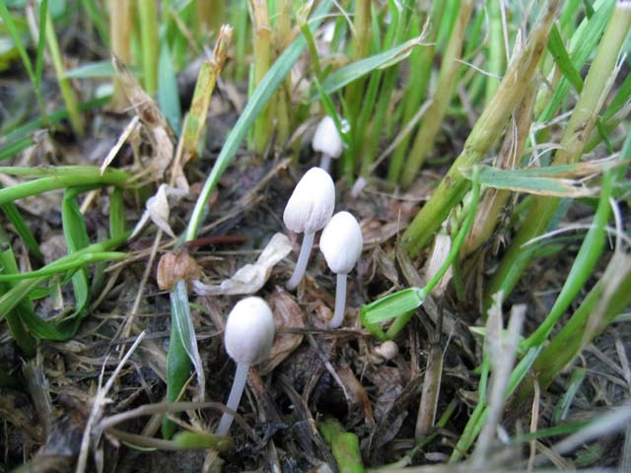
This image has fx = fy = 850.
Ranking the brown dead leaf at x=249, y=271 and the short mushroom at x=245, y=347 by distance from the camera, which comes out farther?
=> the brown dead leaf
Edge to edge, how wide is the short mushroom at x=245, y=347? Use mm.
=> approximately 10 mm
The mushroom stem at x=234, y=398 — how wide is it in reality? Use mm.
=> approximately 3 mm
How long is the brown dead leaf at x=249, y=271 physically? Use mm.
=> approximately 28 mm
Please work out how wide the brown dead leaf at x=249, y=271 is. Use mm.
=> approximately 7 mm
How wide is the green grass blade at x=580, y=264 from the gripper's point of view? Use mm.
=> approximately 4 mm
